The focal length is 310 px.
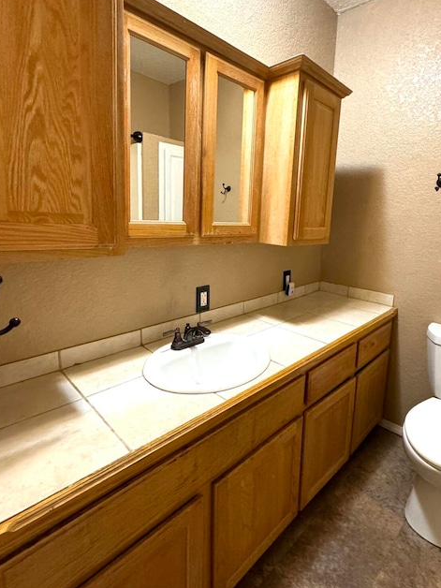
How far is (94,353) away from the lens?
124 cm

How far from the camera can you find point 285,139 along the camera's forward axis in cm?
134

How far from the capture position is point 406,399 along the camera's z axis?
1917 millimetres

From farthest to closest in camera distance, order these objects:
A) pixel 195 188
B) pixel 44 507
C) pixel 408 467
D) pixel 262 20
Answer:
pixel 408 467
pixel 262 20
pixel 195 188
pixel 44 507

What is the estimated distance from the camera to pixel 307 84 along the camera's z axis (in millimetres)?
1282

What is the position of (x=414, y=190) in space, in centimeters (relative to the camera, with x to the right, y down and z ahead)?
(111, -60, 165)

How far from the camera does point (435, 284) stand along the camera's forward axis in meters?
1.66

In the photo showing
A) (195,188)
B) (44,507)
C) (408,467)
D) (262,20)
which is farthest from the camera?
(408,467)

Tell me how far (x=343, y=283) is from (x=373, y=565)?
1413 mm

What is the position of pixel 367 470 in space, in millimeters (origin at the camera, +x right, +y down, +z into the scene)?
(815, 951, 1758)

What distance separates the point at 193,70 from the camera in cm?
109

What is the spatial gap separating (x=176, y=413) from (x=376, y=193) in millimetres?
1697

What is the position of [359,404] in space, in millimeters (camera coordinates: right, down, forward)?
(752, 582, 1692)

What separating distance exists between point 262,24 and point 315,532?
239cm

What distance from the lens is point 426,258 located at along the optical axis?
1.67m

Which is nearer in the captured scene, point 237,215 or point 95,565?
point 95,565

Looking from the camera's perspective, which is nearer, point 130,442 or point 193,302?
point 130,442

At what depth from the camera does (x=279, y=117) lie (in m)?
1.33

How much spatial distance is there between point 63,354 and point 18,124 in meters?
0.75

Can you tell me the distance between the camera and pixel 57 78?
2.28ft

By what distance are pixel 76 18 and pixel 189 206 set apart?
0.63 m

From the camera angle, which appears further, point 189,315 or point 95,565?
point 189,315

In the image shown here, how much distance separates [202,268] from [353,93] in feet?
4.86
